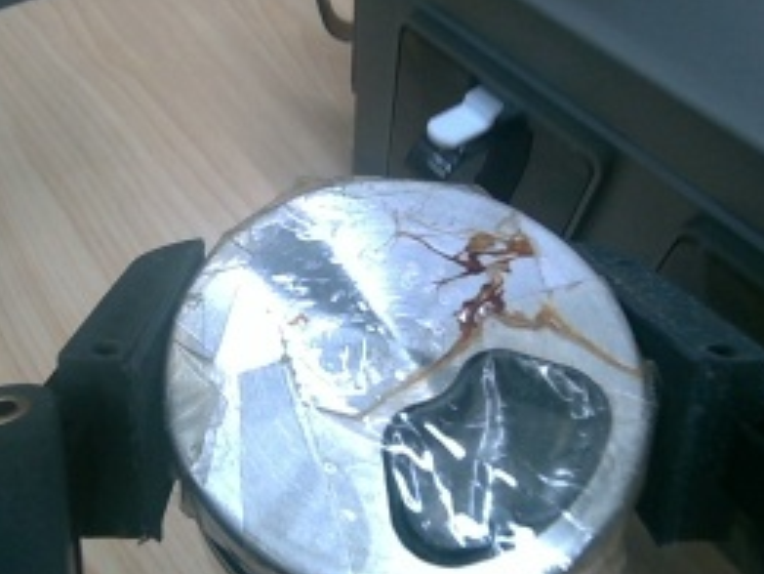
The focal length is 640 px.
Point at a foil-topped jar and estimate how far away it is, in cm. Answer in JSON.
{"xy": [408, 399], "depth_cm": 6.0}
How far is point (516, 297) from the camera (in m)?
0.066
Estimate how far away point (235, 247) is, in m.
0.074
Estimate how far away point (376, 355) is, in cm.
6.3
